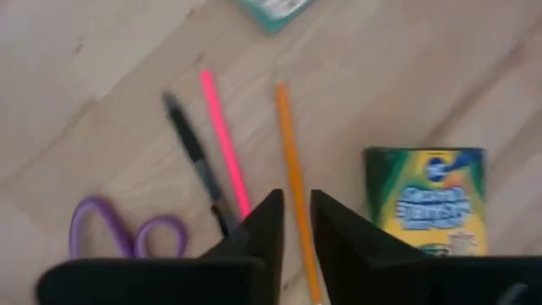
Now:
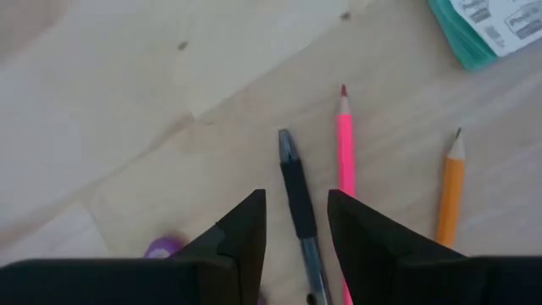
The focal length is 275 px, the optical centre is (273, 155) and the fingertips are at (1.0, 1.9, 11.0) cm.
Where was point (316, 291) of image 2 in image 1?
[217, 202]
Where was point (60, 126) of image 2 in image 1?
out of view
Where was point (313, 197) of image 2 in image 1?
[197, 135]
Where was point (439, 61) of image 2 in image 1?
[251, 31]
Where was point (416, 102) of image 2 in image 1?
[246, 58]
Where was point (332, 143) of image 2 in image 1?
[201, 95]
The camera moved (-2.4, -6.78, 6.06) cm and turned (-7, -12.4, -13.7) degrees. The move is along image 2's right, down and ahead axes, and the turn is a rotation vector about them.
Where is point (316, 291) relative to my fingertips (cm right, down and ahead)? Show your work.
Match in image 1: (217, 202)
Lens distortion: small
With the camera's turn undone = (217, 202) rotated by (7, 12.4, 13.7) degrees = (272, 160)
Disparity in y = 160 - 291 = -131 px
Pixels from centre = 160 - 155 = 5 px
Depth = (focal length · move down - pixels from centre · move ahead) / disparity = (275 · (-6.78) - 5 · 6.06) / (-131) = (-1864.5 - 30.3) / (-131) = -1894.8 / (-131) = 14.5 cm
Right of the camera = (x - centre x) · depth / focal length = (316 - 273) · 14.5 / 275 = 2.3 cm
Down from the camera = (y - centre y) · depth / focal length = (291 - 155) · 14.5 / 275 = 7.2 cm
From the fingertips = (right, down, depth) - fingertips = (2.3, 7.2, 14.5) - (1.0, 1.9, 11.0) = (1.3, 5.3, 3.5) cm
Between the fingers? no
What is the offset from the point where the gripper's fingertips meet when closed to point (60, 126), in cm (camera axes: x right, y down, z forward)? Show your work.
Match in image 1: out of view, so can't triangulate
Estimated depth ≈ 16.1 cm
Right of the camera = (x - centre x) · depth / focal length = (60 - 273) · 16.1 / 275 = -12.5 cm
Down from the camera = (y - centre y) · depth / focal length = (126 - 155) · 16.1 / 275 = -1.7 cm
From the fingertips = (right, down, depth) - fingertips = (-12.5, -1.7, 16.1) - (1.0, 1.9, 11.0) = (-13.5, -3.6, 5.1) cm
Between the fingers? no
